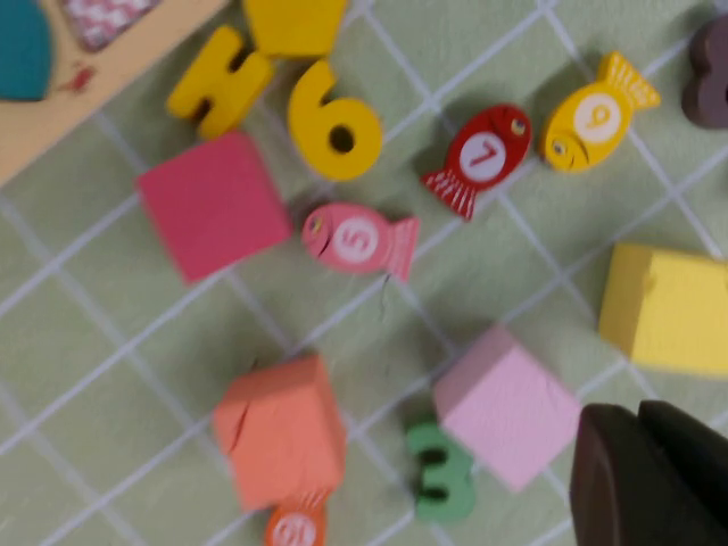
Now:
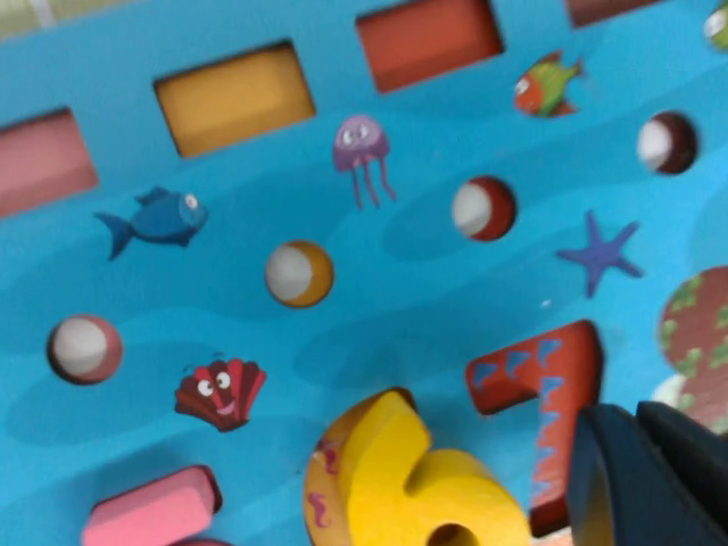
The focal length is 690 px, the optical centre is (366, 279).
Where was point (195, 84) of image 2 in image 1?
out of view
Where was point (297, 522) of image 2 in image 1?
out of view
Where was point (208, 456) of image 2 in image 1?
out of view
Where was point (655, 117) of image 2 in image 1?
out of view
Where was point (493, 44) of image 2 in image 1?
out of view
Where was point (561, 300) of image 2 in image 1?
out of view
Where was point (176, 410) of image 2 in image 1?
out of view
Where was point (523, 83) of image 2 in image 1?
out of view
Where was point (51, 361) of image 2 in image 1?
out of view
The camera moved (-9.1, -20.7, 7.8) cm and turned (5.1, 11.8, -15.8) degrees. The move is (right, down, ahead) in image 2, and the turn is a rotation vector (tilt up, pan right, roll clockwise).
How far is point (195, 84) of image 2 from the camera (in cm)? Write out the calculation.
Same point in image 1: out of view, so can't triangulate
Depth ≈ 11.8 cm
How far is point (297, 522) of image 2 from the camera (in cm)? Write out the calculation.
Same point in image 1: out of view, so can't triangulate
Depth ≈ 12.7 cm
